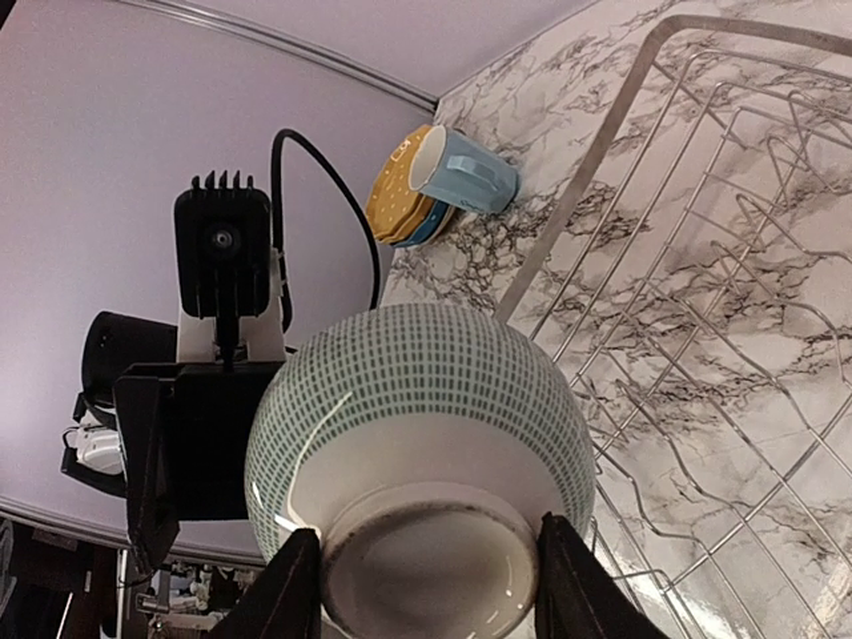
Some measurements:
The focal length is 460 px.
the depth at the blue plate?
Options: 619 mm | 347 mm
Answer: 619 mm
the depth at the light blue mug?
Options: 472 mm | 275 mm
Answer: 472 mm
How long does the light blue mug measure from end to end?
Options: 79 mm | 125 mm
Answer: 125 mm
